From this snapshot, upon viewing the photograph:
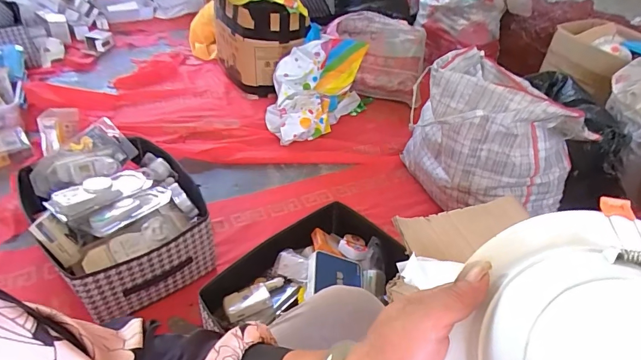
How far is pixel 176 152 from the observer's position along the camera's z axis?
1434 millimetres

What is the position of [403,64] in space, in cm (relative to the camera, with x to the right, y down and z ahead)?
(37.2, -51.1, 174.4)

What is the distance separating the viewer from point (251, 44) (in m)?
1.734

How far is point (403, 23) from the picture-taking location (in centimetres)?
192.6

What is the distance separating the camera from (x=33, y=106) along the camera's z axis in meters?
1.585

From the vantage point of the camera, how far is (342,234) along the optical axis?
99.5 centimetres

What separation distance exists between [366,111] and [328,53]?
31.7cm

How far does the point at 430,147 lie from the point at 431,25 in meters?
1.024

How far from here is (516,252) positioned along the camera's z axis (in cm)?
25.1

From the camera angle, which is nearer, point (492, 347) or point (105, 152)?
point (492, 347)

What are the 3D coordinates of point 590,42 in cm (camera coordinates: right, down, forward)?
(108.7, -55.3, 152.5)

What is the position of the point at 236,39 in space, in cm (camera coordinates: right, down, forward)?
(-35.3, -60.7, 176.6)

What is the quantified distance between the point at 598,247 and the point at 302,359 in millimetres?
204

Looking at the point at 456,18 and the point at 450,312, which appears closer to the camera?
the point at 450,312

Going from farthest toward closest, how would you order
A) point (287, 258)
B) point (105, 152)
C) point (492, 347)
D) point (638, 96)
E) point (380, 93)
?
point (380, 93), point (638, 96), point (105, 152), point (287, 258), point (492, 347)

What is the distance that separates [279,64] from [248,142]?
0.408 meters

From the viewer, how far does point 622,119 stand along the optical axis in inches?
51.17

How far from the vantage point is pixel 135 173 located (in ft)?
3.482

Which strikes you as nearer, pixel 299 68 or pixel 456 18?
pixel 299 68

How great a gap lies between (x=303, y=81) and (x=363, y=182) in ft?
1.778

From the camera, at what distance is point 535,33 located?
2008mm

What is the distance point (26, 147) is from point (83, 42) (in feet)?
3.348

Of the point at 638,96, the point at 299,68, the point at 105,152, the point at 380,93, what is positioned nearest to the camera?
the point at 105,152
